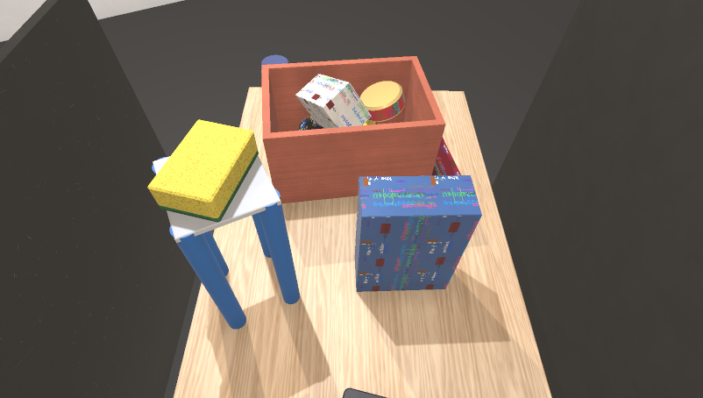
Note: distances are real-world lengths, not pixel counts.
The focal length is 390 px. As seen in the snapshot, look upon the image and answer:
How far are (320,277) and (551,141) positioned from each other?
64.9 cm

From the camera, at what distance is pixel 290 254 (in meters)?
0.527

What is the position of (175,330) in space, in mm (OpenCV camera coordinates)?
(-554, 414, 1245)

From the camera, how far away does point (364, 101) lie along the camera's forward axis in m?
0.740

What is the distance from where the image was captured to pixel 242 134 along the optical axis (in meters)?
0.438

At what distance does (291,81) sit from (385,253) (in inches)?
15.99

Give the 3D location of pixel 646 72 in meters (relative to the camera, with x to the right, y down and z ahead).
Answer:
(0.483, -0.207, 0.635)

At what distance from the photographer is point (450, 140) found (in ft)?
2.865

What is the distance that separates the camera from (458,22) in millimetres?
2541

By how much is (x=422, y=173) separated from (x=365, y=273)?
0.811ft

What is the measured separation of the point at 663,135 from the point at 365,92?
49.5cm

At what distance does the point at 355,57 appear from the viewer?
226.7 centimetres

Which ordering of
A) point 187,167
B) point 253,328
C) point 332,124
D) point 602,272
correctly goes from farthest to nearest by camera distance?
point 602,272, point 332,124, point 253,328, point 187,167

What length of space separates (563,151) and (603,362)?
1.451 ft

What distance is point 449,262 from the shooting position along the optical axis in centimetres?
57.8

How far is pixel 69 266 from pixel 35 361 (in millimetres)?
172

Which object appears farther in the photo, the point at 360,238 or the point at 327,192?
the point at 327,192

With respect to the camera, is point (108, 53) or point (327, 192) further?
point (108, 53)

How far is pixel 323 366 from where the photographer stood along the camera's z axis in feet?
1.883

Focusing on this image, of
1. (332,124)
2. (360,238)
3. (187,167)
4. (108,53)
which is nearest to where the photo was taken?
(187,167)

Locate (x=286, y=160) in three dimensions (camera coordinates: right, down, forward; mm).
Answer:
(-110, -64, 667)

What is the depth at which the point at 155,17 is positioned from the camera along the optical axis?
2482 mm
